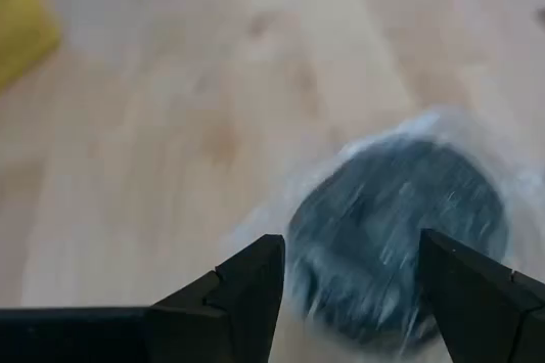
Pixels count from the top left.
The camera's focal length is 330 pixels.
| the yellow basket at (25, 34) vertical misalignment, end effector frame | Up by 7.0 centimeters |
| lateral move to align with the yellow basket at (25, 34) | Left by 17.2 centimeters |
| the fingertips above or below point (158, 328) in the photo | Above |
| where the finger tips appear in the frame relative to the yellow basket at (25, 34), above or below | Below |
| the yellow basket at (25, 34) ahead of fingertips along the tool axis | 10.0 centimeters |
